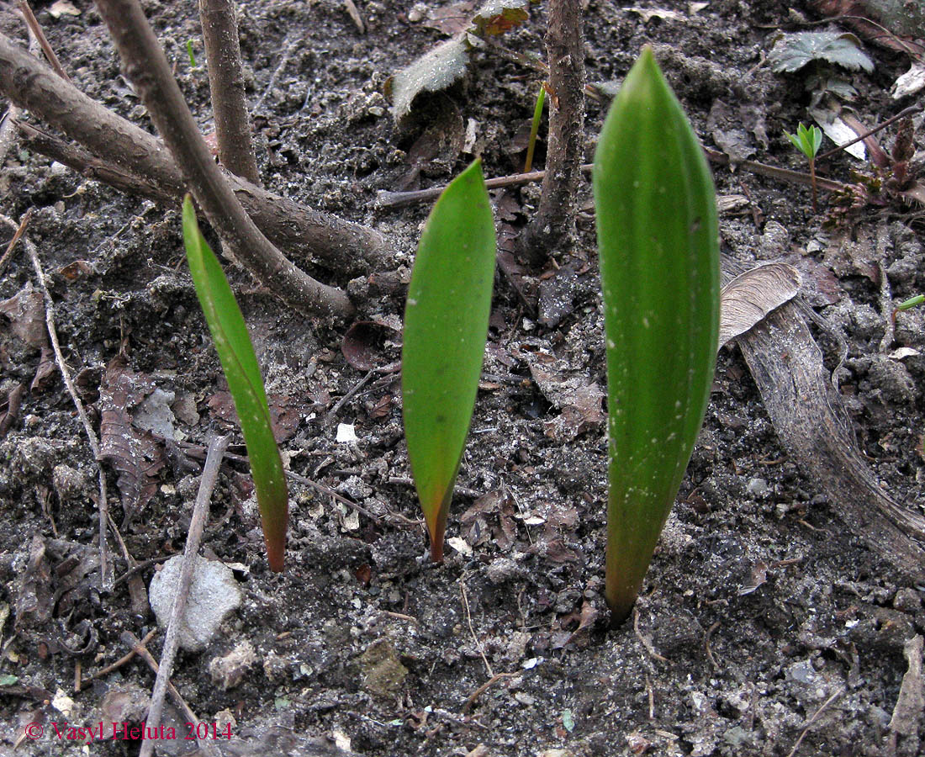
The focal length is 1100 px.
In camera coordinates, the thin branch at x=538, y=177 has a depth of 20.0 cm.
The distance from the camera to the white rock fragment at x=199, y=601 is 15.0 cm.
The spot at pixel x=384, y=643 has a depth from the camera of 14.8 cm.
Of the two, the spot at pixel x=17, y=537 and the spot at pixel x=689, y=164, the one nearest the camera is the spot at pixel x=689, y=164.
